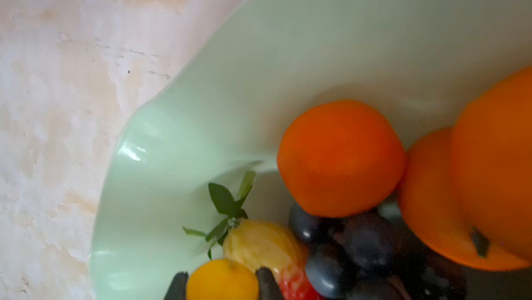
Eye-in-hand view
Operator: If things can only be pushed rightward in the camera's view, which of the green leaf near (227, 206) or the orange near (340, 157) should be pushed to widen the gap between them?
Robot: the orange
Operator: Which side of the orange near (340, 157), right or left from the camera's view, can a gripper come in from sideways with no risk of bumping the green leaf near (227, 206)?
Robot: right
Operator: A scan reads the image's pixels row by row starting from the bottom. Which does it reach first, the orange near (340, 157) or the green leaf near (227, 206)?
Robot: the green leaf
